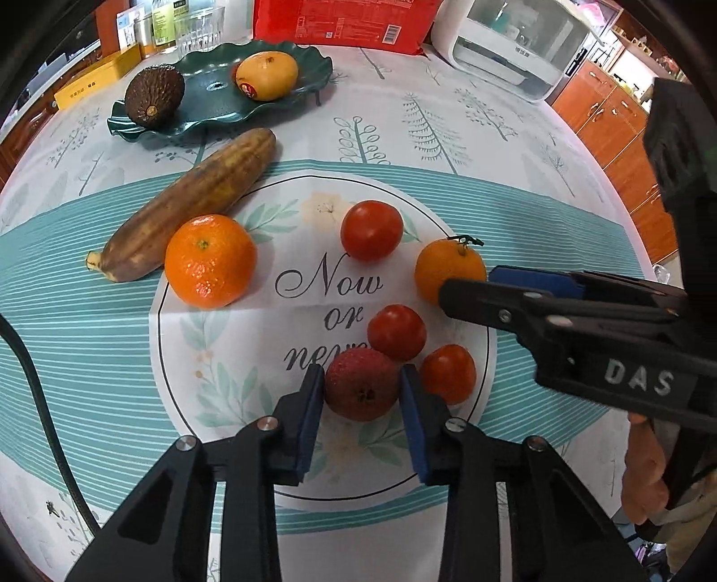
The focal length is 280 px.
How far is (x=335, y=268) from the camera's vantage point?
15.2 cm

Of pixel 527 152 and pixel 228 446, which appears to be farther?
pixel 527 152

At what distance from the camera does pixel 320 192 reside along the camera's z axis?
0.558 ft

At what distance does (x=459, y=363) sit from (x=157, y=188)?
0.225m

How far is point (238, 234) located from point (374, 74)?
1.005 ft

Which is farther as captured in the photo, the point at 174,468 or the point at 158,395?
the point at 158,395

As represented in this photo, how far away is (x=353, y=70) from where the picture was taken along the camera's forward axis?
0.257 m

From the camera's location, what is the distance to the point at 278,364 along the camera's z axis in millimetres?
129

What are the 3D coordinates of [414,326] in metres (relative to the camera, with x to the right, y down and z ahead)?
(0.027, 0.011, 0.126)

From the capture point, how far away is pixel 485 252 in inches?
7.12

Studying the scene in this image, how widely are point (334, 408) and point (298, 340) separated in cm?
4.0

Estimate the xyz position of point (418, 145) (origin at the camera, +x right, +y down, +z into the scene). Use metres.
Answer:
(0.054, -0.140, 0.211)

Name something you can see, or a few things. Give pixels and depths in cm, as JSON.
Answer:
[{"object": "bumpy red lychee", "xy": [360, 389], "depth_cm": 10.6}]

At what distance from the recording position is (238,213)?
15.3cm

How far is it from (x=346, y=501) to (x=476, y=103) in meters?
0.456

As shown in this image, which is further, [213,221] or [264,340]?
[264,340]

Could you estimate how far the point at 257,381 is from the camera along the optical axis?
12.3cm

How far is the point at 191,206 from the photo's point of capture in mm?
117
